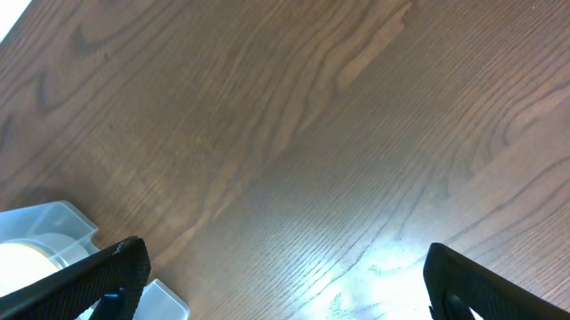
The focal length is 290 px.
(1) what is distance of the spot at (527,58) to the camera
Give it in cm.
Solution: 31.2cm
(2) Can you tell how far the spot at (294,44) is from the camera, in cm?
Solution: 33.1cm
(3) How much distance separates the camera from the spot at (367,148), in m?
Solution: 0.340m
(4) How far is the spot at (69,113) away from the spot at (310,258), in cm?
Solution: 35.9cm
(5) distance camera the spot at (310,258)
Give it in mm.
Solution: 364mm
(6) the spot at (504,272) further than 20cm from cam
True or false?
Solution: true
